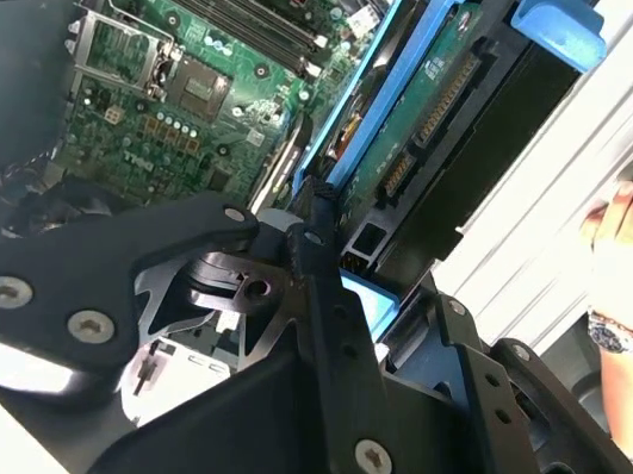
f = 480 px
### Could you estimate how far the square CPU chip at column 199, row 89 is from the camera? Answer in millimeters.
Close to 379 mm.

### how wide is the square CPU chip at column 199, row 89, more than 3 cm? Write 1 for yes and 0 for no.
1

